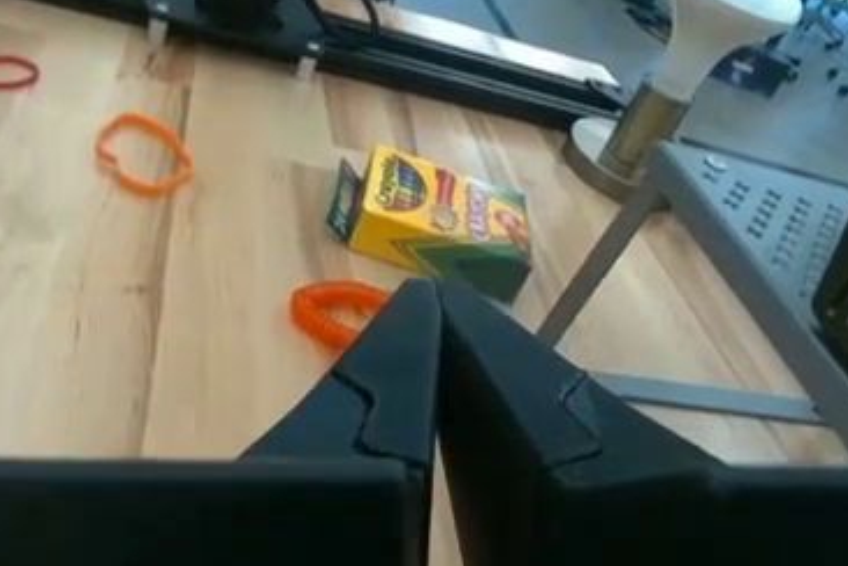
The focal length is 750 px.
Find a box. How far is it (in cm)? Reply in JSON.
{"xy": [422, 219], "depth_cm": 40.1}
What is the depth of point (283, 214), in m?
0.409
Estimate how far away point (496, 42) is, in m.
0.727
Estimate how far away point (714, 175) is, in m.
0.290
